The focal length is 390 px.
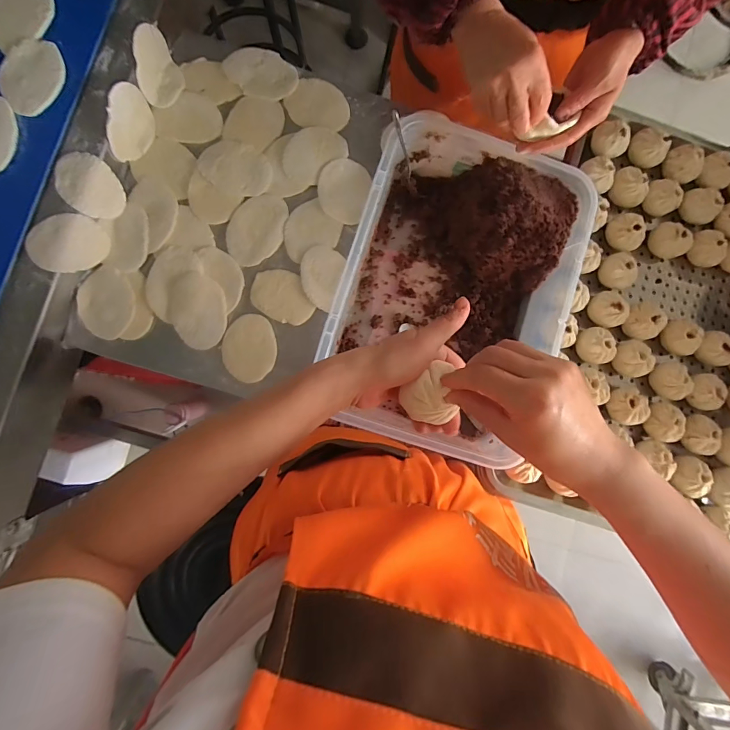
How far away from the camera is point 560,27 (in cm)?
44.1

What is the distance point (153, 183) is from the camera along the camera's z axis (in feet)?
1.751

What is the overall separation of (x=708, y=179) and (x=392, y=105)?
46.8cm

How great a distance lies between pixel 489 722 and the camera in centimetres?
17.0

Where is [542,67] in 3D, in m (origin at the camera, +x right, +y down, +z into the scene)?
(0.159, -0.267, 0.328)

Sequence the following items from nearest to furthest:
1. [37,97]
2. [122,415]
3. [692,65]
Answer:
[37,97] → [122,415] → [692,65]

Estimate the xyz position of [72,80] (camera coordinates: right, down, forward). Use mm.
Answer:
(-370, -363, 478)

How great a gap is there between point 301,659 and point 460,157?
529mm

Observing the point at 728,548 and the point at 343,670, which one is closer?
the point at 343,670

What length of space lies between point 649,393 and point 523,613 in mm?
486

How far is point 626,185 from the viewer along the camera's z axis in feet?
1.714

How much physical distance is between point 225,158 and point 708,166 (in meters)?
0.688

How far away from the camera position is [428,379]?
312 mm

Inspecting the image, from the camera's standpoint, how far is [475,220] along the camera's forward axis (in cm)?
50.2

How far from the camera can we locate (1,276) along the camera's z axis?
1.566 feet

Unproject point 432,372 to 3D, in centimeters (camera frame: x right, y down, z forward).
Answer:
(5.5, 0.5, 31.6)

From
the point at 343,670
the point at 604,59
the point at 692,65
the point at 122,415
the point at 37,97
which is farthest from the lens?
the point at 692,65

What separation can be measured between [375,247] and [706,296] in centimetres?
50.0

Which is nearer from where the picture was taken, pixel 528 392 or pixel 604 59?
pixel 528 392

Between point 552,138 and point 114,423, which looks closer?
point 552,138

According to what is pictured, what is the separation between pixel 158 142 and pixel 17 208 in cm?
19.2

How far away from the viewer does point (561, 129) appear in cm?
38.8

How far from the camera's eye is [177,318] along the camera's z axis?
539mm
